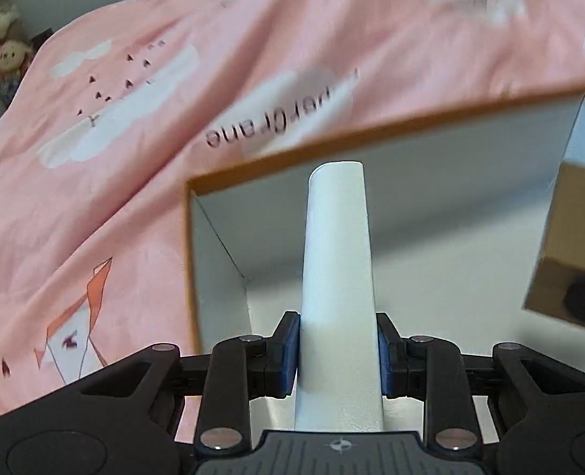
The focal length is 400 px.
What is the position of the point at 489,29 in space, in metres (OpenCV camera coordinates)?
(0.229, -0.249, 0.389)

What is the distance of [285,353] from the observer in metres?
0.111

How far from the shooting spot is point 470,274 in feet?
0.925

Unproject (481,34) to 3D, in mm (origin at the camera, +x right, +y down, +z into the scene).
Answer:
(209, -233, 378)

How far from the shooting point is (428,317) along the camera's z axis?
27.2 cm

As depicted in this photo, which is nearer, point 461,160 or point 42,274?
point 461,160

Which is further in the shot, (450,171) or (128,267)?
(128,267)

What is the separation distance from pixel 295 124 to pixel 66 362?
30.2 cm

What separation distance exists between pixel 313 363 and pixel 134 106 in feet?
1.238

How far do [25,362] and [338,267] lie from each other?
303 millimetres

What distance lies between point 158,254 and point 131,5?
28.05 inches

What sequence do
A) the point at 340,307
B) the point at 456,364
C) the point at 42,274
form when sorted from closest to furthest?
the point at 456,364 < the point at 340,307 < the point at 42,274

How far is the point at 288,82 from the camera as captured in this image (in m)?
0.379

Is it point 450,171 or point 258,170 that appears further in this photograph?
point 450,171

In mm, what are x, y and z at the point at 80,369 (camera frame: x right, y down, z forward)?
(-168, 102, 271)

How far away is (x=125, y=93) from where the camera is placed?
1.623 ft

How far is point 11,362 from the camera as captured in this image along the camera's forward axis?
0.281 m

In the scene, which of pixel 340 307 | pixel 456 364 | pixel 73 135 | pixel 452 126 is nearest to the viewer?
pixel 456 364

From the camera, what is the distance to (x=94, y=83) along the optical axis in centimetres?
55.4

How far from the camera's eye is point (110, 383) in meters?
0.082

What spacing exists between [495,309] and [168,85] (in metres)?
0.382

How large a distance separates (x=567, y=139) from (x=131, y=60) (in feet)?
1.970

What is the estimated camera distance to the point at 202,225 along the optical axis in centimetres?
24.2
